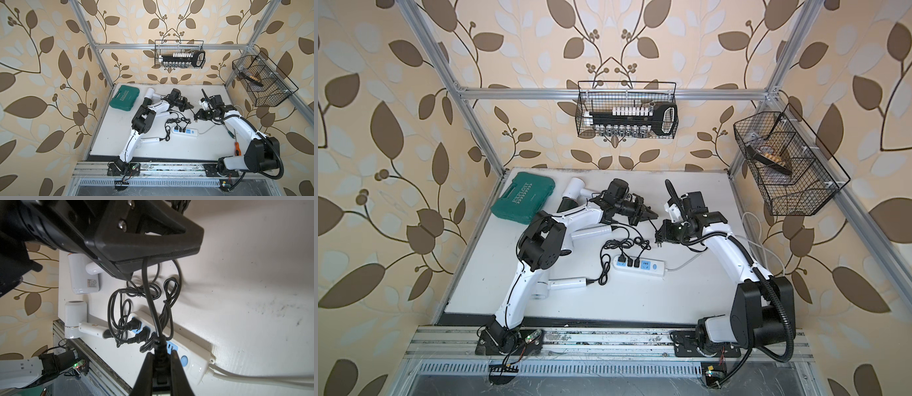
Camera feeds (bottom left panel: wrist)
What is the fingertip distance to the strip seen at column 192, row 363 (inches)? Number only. 4.8
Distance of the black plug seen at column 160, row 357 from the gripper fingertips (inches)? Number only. 0.3
